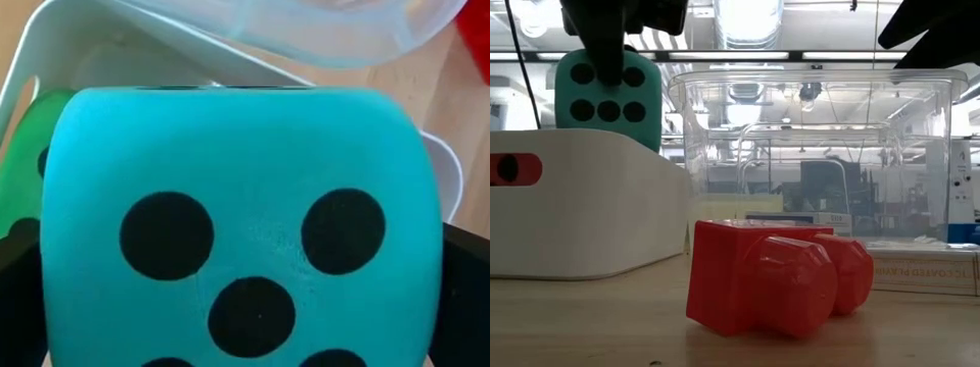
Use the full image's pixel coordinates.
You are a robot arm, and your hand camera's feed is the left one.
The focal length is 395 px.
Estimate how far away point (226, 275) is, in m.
0.072
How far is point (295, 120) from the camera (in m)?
0.073
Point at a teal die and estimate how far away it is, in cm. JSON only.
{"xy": [242, 234], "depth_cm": 7.2}
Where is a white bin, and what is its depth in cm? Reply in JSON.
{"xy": [43, 39], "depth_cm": 15.9}
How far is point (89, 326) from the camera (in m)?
0.071
